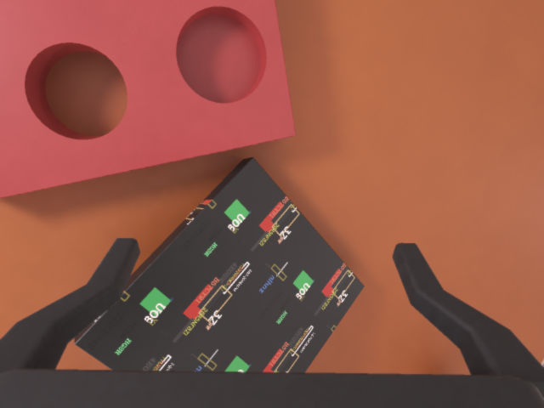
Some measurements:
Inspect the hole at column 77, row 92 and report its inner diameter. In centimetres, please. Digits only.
5.1
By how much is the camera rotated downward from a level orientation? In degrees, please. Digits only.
70
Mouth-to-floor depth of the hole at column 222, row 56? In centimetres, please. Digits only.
1.7
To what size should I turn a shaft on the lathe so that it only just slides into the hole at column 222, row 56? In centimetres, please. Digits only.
5.3
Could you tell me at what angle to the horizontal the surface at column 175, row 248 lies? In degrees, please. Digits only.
19
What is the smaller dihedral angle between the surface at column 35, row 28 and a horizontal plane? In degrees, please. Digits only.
0
